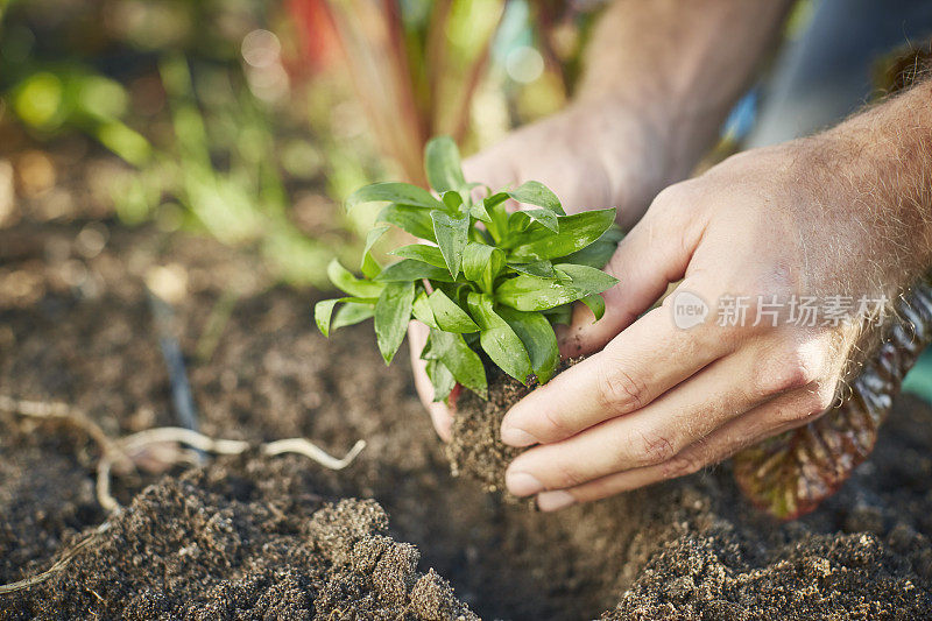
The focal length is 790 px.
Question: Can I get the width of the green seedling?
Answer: 0.110m

